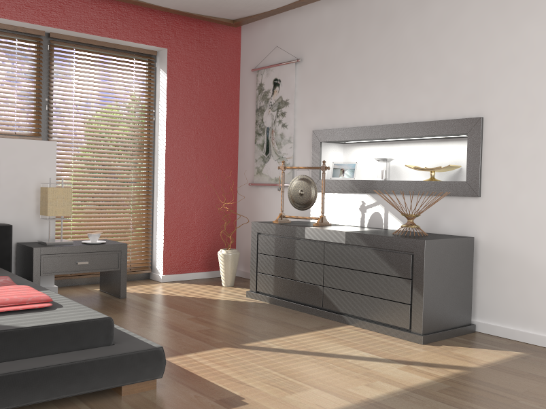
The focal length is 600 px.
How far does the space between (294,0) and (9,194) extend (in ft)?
8.66

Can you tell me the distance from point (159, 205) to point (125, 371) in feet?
10.2

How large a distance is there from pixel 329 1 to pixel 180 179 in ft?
6.69

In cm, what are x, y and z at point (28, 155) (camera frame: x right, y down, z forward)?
(-186, -37, 461)

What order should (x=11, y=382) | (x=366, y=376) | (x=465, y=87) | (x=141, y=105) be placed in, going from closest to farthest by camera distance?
(x=11, y=382), (x=366, y=376), (x=465, y=87), (x=141, y=105)

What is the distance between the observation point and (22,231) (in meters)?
4.61

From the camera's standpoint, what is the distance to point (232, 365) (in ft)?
9.87

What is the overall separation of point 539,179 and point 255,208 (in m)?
2.80

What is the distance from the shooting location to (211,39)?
5.69 metres

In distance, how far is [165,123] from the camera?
543cm

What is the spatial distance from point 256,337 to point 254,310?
774mm

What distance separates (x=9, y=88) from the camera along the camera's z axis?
4.77 m

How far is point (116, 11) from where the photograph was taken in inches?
201

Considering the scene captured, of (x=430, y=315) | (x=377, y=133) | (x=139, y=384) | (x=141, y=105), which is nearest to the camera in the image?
(x=139, y=384)

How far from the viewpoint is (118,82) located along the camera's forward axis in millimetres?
5390

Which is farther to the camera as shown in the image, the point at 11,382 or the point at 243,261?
the point at 243,261

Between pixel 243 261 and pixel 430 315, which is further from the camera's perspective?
pixel 243 261

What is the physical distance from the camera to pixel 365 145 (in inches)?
195

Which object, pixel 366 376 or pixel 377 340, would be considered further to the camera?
pixel 377 340

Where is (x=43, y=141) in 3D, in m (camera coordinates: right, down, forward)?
(-1.77, -0.49, 4.68)

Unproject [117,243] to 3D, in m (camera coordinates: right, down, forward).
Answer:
(-1.19, 0.30, 4.65)

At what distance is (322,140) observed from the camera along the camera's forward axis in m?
4.96

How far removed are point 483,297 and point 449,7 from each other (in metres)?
1.93
